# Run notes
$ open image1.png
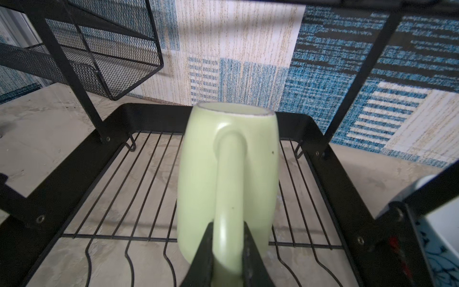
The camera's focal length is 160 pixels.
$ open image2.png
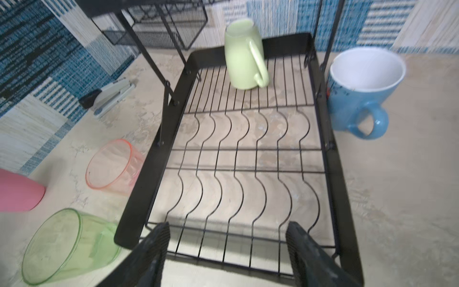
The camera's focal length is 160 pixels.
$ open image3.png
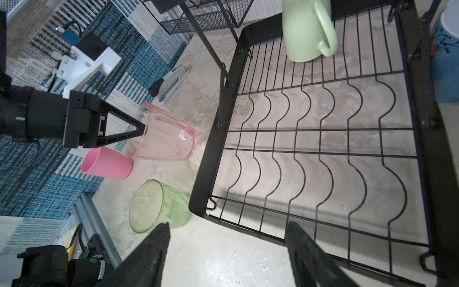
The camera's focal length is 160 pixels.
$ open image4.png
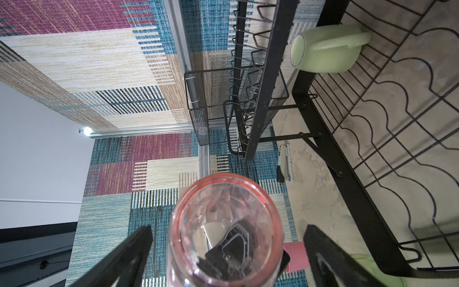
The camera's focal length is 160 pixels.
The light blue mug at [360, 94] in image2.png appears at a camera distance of 0.208 meters.
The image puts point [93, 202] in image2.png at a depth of 0.352 meters.
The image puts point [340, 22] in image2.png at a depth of 0.371 meters.
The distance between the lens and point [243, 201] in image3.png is 0.295 meters.
